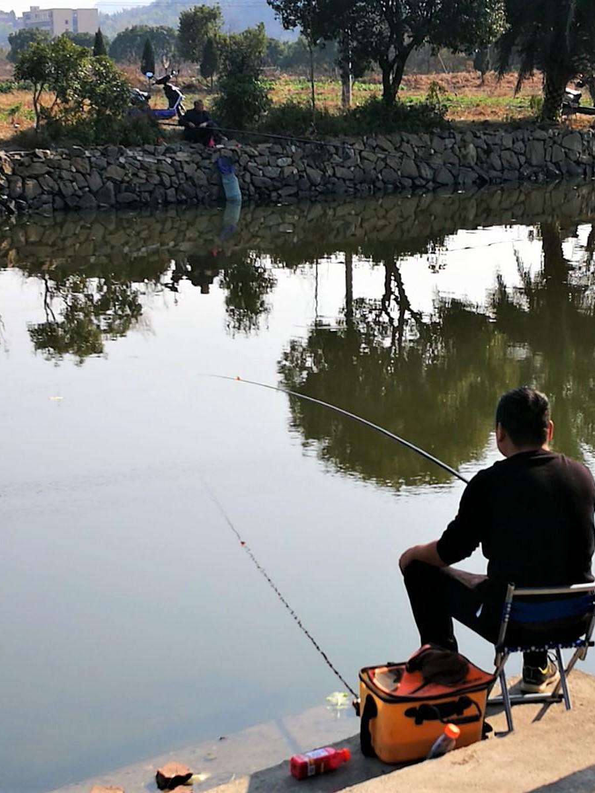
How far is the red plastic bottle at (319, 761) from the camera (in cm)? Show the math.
Opposite edges: (289, 770), (350, 753)
Physical size ≈ 16.5 cm
Size in pixels = √((350 - 289)² + (770 - 753)²) = 63 px
Focal length ≈ 1290 px
Depth = focal length · physical size / size in pixels = 1290 · 16.5 / 63 = 337.9 cm
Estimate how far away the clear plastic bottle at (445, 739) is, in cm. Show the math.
Opposite edges: (452, 723), (429, 759)
Physical size ≈ 11.0 cm
Size in pixels = √((452 - 429)² + (759 - 723)²) = 43 px
Depth = focal length · physical size / size in pixels = 1290 · 11.0 / 43 = 330.0 cm
